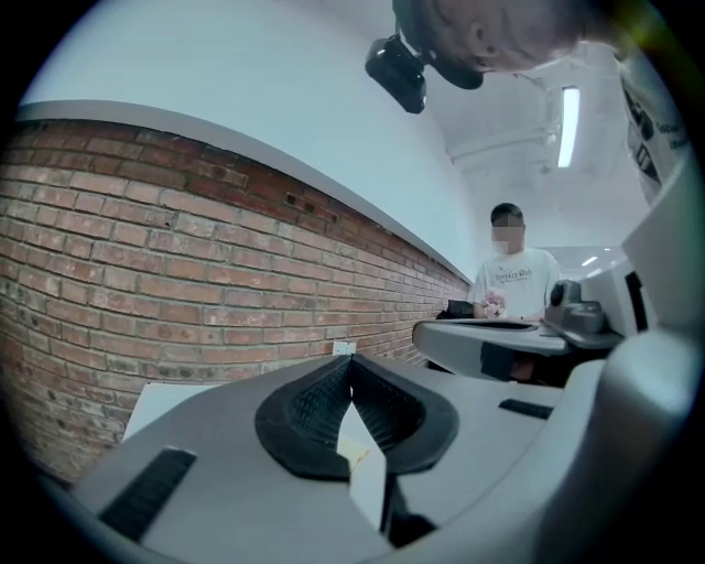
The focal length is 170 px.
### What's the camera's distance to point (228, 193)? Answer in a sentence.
As far as I can tell, point (228, 193) is 379 mm from the camera.

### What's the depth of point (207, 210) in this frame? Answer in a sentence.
From the viewpoint of this photo, point (207, 210) is 347 mm away.

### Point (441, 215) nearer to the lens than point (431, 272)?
yes

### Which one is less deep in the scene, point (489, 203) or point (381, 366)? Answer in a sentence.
Checking point (489, 203) against point (381, 366), the one with less depth is point (381, 366).

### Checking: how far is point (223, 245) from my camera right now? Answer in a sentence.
The estimated depth of point (223, 245) from the camera is 385 mm.

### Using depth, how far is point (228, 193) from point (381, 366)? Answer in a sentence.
In the real scene, point (228, 193) and point (381, 366) are separated by 556 mm, point to point.

